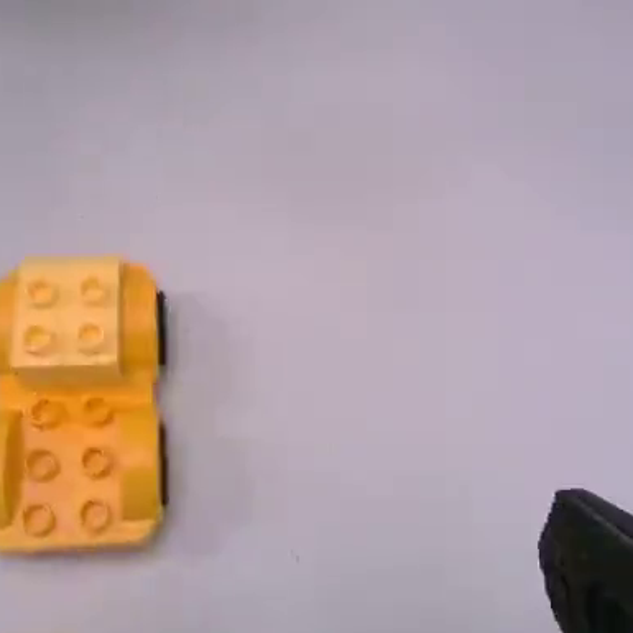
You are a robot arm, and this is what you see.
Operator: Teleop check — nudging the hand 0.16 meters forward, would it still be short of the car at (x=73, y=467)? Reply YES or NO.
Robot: NO
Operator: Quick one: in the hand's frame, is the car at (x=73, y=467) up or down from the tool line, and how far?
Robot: 0.059 meters down
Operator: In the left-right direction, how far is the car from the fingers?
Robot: 0.050 meters to the left
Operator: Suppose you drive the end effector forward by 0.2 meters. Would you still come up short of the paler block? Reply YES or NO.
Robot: NO
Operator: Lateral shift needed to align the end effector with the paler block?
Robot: 0.053 meters to the left
